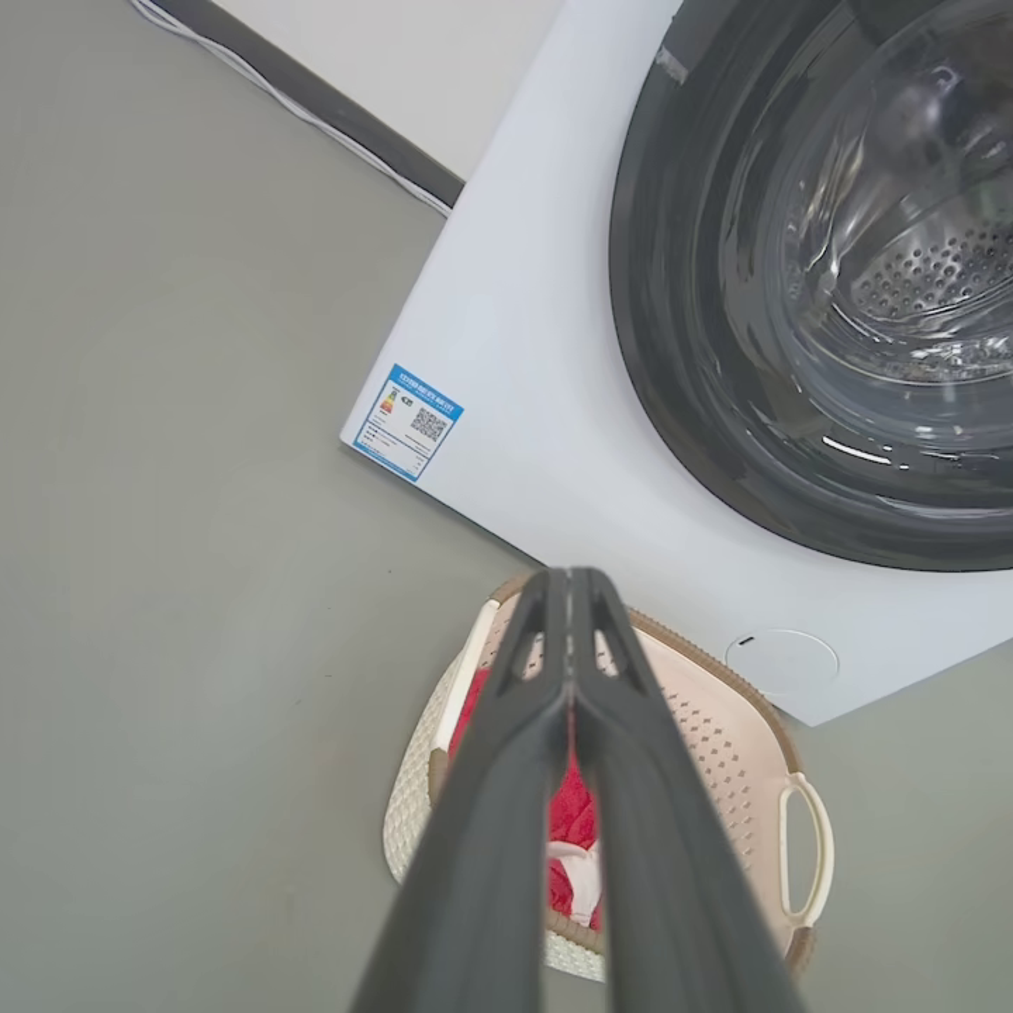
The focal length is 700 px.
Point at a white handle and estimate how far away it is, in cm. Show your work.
Location: (804, 916)
Endpoints: (805, 778), (808, 926)
Size in pixels = √((808 − 805)² + (926 − 778)²) = 148 px
Real size ≈ 10.8 cm
Depth = focal length × real size ÷ size in pixels = 700 × 10.8 ÷ 148 = 51.1 cm
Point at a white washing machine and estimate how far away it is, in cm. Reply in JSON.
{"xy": [929, 293], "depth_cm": 50.1}
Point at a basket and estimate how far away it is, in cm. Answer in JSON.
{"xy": [729, 722], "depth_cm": 60.7}
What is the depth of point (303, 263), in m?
0.810
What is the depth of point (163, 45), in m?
0.894
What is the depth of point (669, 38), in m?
0.379
